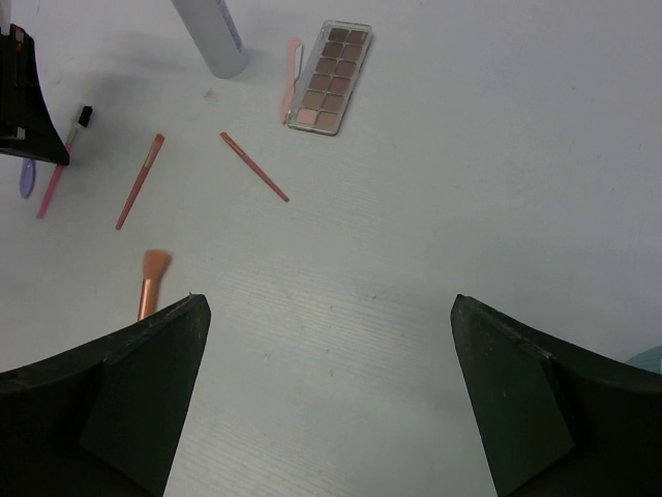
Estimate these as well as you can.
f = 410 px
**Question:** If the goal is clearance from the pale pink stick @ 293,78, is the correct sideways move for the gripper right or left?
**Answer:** right

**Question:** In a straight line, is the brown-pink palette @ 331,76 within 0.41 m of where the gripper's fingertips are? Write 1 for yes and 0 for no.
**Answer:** 1

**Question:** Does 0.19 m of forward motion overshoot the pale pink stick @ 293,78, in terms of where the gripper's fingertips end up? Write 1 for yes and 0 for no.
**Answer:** 0

